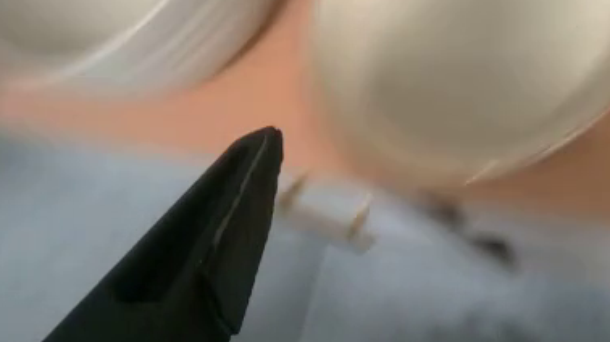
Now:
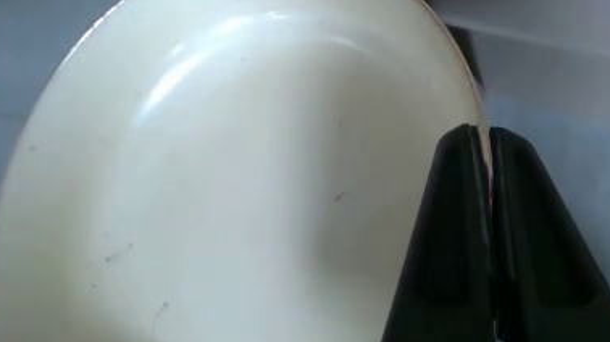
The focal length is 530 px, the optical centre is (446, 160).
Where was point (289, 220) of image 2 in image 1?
out of view
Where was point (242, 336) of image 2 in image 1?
out of view
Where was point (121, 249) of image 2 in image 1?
out of view
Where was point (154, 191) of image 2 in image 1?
out of view
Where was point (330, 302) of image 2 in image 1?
out of view
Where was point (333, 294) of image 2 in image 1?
out of view
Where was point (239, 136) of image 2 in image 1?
out of view
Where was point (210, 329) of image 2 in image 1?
out of view
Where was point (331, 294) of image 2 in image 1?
out of view
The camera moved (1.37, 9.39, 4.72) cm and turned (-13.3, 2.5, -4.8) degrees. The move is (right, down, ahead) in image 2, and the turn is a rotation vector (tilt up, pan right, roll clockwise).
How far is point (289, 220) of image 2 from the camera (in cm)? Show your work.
In image 1: out of view, so can't triangulate
Estimated depth ~ 16.9 cm
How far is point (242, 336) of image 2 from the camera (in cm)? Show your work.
In image 1: out of view, so can't triangulate
Estimated depth ~ 16.5 cm
